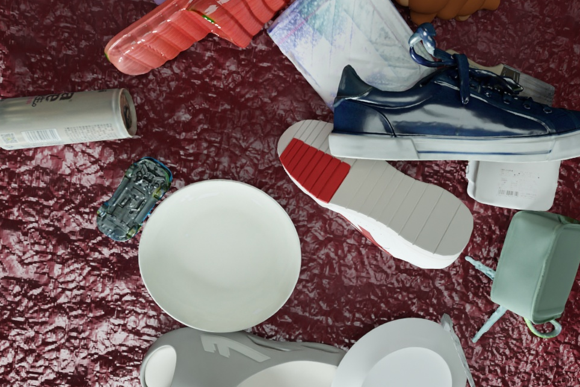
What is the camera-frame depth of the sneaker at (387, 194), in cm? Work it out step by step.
Edges: (278, 140), (465, 248)
Physical size across the view ≈ 24.8 cm
Size in pixels = √((465 − 278)² + (248 − 140)²) = 216 px
Focal length ≈ 550 px
Distance = focal length × physical size ÷ size in pixels = 550 × 24.8 ÷ 216 = 63.1 cm
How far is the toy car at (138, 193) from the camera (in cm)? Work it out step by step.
Edges: (160, 161), (106, 235)
Physical size across the view ≈ 10.3 cm
Size in pixels = √((160 − 106)² + (235 − 161)²) = 92 px
Distance = focal length × physical size ÷ size in pixels = 550 × 10.3 ÷ 92 = 61.6 cm
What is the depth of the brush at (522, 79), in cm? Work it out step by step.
Edges: (468, 59), (553, 98)
Physical size across the view ≈ 11.2 cm
Size in pixels = √((553 − 468)² + (98 − 59)²) = 94 px
Distance = focal length × physical size ÷ size in pixels = 550 × 11.2 ÷ 94 = 65.5 cm
